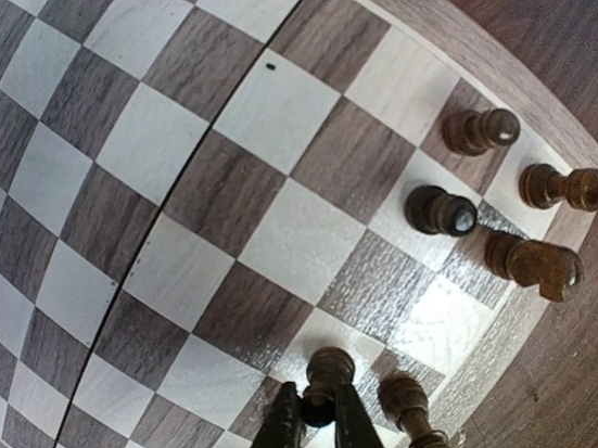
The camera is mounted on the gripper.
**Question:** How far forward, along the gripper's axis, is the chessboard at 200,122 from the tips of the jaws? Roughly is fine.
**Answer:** 5 cm

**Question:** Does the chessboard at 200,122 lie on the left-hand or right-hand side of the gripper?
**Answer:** left

